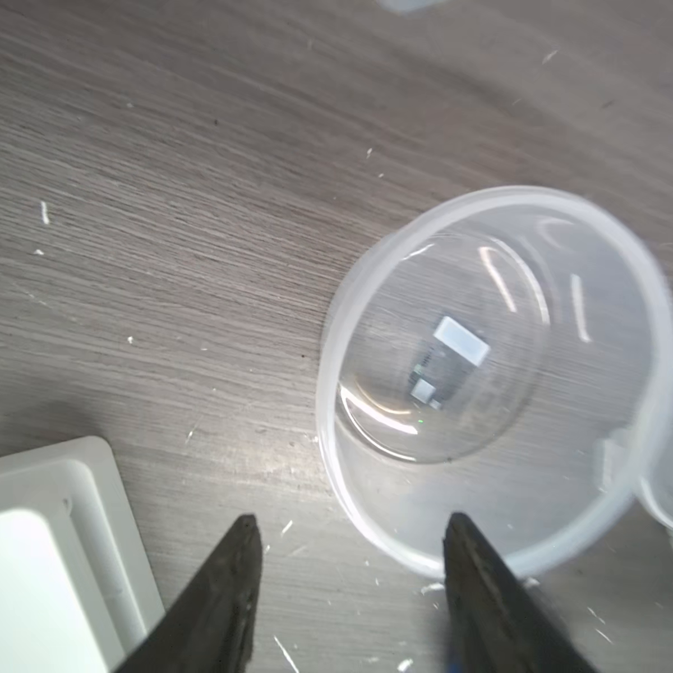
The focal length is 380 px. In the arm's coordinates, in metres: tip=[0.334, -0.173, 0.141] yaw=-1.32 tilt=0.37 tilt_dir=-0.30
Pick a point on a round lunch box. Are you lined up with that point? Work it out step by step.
Round lunch box: at (495, 378)
Spot straight below the gripper: (300, 384)
Offset right in the picture ≈ 0.121 m
Offset up in the picture ≈ -0.002 m
Picture right, in the arm's axes = (cos(yaw), sin(yaw)) = (cos(-1.32), sin(-1.32)) = (0.248, -0.969)
Picture up, in the arm's axes = (-sin(yaw), cos(yaw)) = (0.969, 0.248)
Move = offset right × picture right + offset up × picture up = 0.121 × (0.248, -0.969) + (-0.002) × (0.969, 0.248) = (0.028, -0.118) m
Goal = tip + move = (0.334, -0.173) + (0.028, -0.118) = (0.362, -0.291) m
Distance to move = √(0.028² + (-0.118)²) = 0.121 m
Lined up (within 0.02 m)? 0.121 ≥ 0.02, so no
